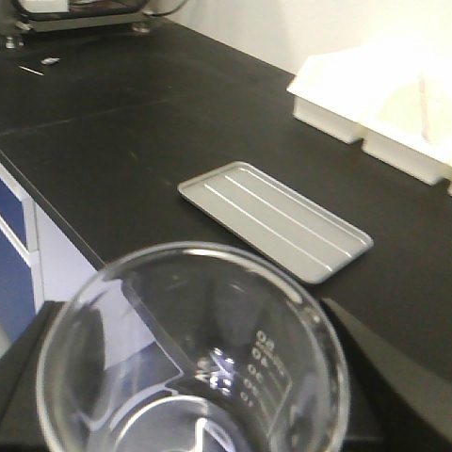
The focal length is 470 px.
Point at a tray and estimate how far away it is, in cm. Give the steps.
Position in the image: (273, 219)
Edge pixels: (198, 176), (347, 265)
Size in the image = sqrt((347 - 198)^2 + (265 - 176)^2) = 174 px
True size: about 25.6 cm
Distance = focal length * true size / size in the image = 470 * 25.6 / 174 = 69.1 cm
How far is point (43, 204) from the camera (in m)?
0.66
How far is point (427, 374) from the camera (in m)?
0.09
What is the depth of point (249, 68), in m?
1.19
